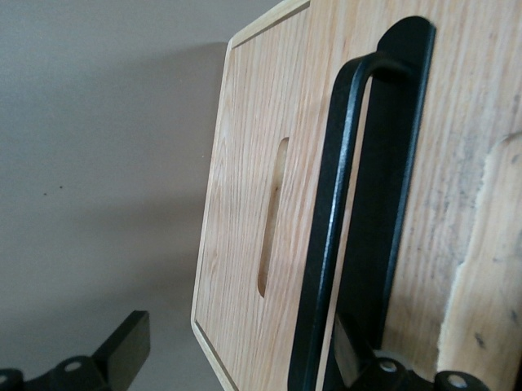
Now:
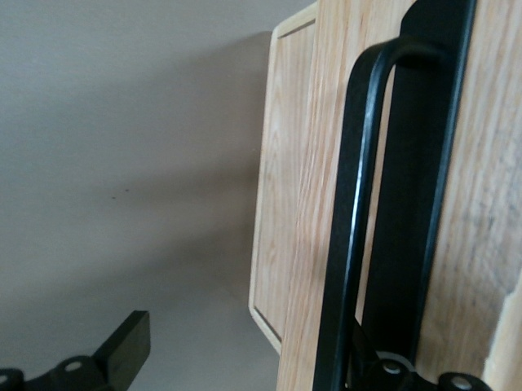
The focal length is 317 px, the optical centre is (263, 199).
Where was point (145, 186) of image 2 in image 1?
[82, 184]
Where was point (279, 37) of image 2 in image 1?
[233, 48]
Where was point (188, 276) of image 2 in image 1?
[125, 284]
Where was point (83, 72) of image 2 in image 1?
[20, 58]
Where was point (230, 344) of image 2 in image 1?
[168, 362]
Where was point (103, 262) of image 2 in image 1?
[26, 263]
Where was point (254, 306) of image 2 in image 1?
[195, 320]
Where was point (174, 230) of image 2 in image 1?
[111, 233]
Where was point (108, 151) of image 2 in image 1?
[43, 143]
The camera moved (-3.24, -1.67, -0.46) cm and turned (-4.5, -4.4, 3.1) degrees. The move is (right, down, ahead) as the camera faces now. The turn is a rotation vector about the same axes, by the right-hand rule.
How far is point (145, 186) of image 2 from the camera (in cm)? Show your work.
In image 1: (82, 184)
Lens distortion: small
Without the rotation = (82, 184) rotated by (4.5, 4.4, -3.1) degrees = (111, 169)
Parallax in x = 111 - 145 = -34 px
Pixels from centre = 111 - 263 = -152 px
Depth = (focal length * move right - pixels from centre * move ahead) / parallax = (317 * (-3.24) - (-152) * (-0.46)) / (-34) = (-1027.08 - 69.92) / (-34) = -1097 / (-34) = 32.3 cm
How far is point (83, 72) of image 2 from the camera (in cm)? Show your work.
In image 1: (20, 58)
Lens distortion: small
Without the rotation = (20, 58) rotated by (4.5, 4.4, -3.1) degrees = (41, 49)
Parallax in x = 41 - 83 = -42 px
Pixels from centre = 41 - 263 = -222 px
Depth = (focal length * move right - pixels from centre * move ahead) / parallax = (317 * (-3.24) - (-222) * (-0.46)) / (-42) = (-1027.08 - 102.12) / (-42) = -1129.2 / (-42) = 26.9 cm
